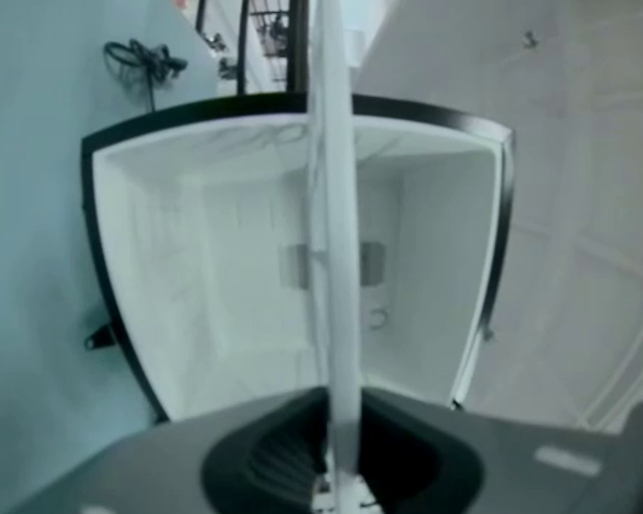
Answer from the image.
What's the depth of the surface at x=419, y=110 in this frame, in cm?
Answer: 16.9 centimetres
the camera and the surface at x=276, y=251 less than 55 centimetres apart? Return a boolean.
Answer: true
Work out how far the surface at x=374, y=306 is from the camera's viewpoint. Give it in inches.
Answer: 16.8 inches
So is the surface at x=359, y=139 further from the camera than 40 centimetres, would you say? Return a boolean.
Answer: false
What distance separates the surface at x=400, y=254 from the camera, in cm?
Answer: 39.8 centimetres
